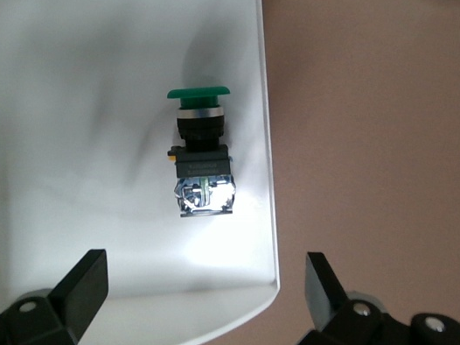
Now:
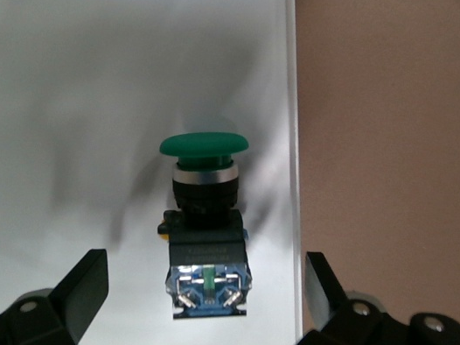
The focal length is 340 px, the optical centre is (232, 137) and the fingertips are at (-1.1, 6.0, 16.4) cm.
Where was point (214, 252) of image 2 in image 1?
[208, 167]
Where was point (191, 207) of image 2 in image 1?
[190, 136]
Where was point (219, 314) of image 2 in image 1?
[213, 213]
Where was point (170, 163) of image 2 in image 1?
[175, 110]
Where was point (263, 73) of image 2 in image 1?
[240, 44]
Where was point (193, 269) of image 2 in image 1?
[193, 179]
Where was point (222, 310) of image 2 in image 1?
[215, 209]
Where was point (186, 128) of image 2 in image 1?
[185, 83]
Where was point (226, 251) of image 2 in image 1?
[216, 166]
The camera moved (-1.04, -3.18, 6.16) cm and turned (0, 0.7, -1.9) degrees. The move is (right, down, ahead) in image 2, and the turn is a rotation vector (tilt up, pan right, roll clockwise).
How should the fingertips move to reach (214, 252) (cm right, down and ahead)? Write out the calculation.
Match in image 1: (208, 167)
Lens distortion: small
Corrected for the turn = (208, 167) rotated by (0, -0.7, 1.9) degrees = (203, 166)
Parallax in y = 166 - 252 = -86 px
Pixels from centre = 166 - 137 = 29 px
Depth = (focal length * move down - pixels from centre * move ahead) / parallax = (340 * (-3.18) - 29 * 6.16) / (-86) = (-1081.2 - 178.64) / (-86) = -1259.84 / (-86) = 14.6 cm
Right of the camera = (x - centre x) * depth / focal length = (214 - 232) * 14.6 / 340 = -0.8 cm
Down from the camera = (y - centre y) * depth / focal length = (252 - 137) * 14.6 / 340 = 4.9 cm
Offset = (right, down, depth) - fingertips = (-0.8, 4.9, 14.6) - (-1.1, 6.0, 16.4) = (0.3, -1.1, -1.8) cm
Between the fingers? maybe
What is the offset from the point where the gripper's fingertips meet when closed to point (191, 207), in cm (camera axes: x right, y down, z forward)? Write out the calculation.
Match in image 1: (190, 136)
Lens distortion: small
Corrected for the turn = (190, 136) rotated by (0, -0.7, 1.9) degrees = (186, 135)
Parallax in y = 135 - 207 = -72 px
Pixels from centre = 135 - 137 = -2 px
Depth = (focal length * move down - pixels from centre * move ahead) / parallax = (340 * (-3.18) - (-2) * 6.16) / (-72) = (-1081.2 - (-12.32)) / (-72) = -1068.88 / (-72) = 14.8 cm
Right of the camera = (x - centre x) * depth / focal length = (191 - 232) * 14.8 / 340 = -1.8 cm
Down from the camera = (y - centre y) * depth / focal length = (207 - 137) * 14.8 / 340 = 3.0 cm
Offset = (right, down, depth) - fingertips = (-1.8, 3.0, 14.8) - (-1.1, 6.0, 16.4) = (-0.7, -3.0, -1.6) cm
Between the fingers? no
